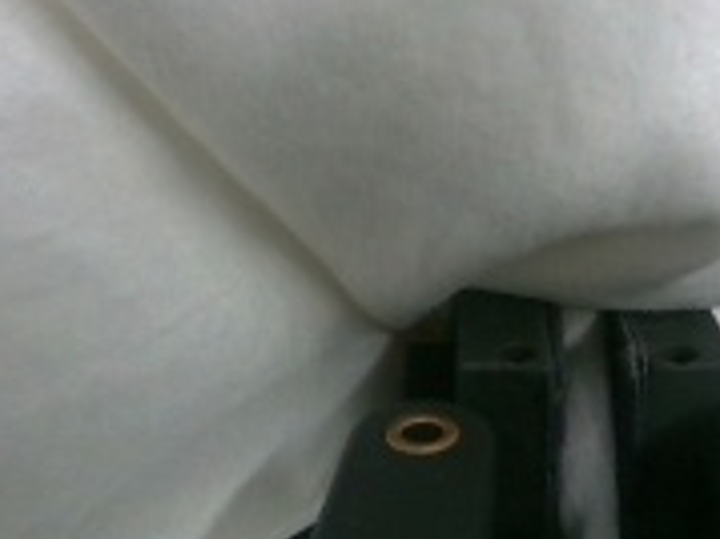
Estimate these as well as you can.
- greater camera distance (the surface at column 665, row 54, the surface at column 303, row 195): surface at column 303, row 195
- lens-to-cloth @ column 235, row 90 distance (mm): 99
- camera range to the surface at column 625, row 416 (mm): 83
- deeper of the surface at column 629, row 335 and the surface at column 239, row 472: surface at column 239, row 472
- the surface at column 625, row 98 range from camera (mm): 84
- the surface at column 681, row 130 depth from viewpoint (mm): 84
